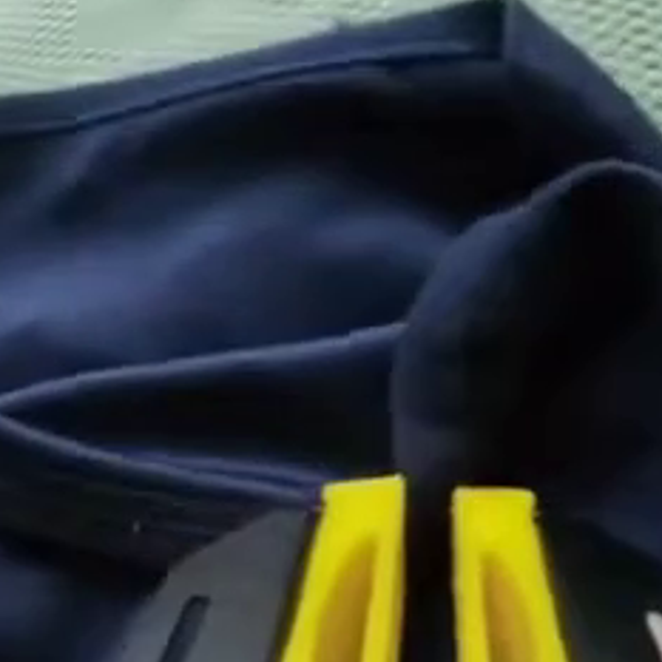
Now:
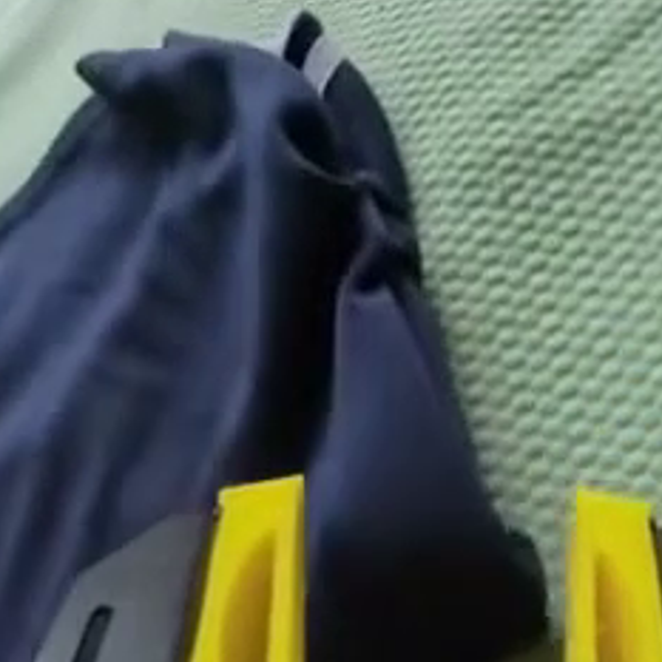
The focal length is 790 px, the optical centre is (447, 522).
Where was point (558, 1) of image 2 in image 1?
out of view
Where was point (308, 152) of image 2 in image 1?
moved
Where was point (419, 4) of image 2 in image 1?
out of view
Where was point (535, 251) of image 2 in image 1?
out of view
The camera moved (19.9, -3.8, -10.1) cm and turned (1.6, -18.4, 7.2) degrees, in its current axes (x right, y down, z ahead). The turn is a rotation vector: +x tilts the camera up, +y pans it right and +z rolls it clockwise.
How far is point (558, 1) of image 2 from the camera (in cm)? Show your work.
Same point in image 1: out of view, so can't triangulate
Depth ≈ 24.9 cm
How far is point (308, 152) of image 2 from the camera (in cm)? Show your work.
Same point in image 1: it moved, so can't triangulate
Depth ≈ 25.6 cm
